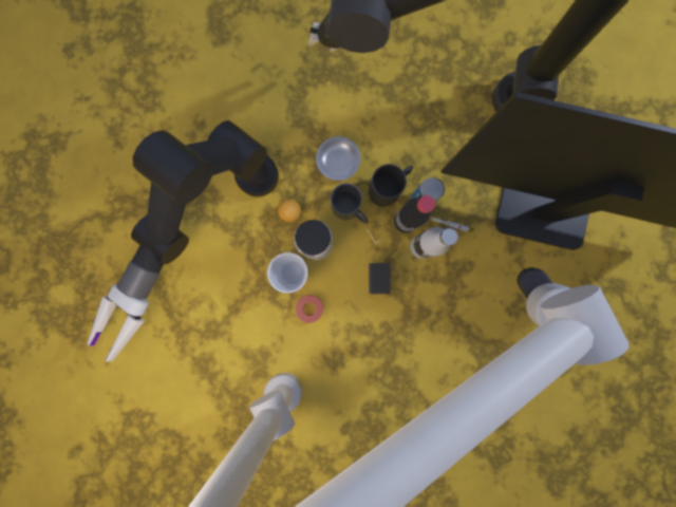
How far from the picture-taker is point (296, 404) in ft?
2.861

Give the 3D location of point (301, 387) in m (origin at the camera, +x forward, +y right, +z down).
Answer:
(0.901, -0.088, 0.323)

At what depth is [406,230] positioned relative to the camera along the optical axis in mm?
885

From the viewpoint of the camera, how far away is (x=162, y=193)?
0.613 metres

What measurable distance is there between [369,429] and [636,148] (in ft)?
2.524

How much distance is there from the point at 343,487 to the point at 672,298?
1.015m

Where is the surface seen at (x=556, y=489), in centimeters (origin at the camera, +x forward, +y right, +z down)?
(89.1, 52.2, 56.5)

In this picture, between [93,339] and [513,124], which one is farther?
[93,339]

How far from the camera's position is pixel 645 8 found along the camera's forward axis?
960 mm

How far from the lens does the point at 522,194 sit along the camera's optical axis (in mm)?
923

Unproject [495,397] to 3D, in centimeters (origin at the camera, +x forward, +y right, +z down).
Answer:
(36.8, 15.6, 14.3)

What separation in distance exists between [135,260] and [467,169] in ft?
2.397

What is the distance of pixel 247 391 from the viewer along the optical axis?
90.9cm

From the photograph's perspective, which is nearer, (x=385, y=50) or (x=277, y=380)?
(x=277, y=380)

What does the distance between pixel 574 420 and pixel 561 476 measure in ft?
0.445

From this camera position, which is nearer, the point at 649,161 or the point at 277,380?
the point at 649,161

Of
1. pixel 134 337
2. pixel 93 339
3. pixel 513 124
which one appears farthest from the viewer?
pixel 134 337

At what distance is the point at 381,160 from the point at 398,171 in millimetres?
103

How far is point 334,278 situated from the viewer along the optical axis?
3.031 feet

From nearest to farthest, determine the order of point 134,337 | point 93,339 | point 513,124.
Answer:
point 513,124 → point 93,339 → point 134,337

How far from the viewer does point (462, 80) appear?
0.951m

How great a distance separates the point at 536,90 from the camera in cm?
80.5

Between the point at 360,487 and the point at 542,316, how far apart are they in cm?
35.8
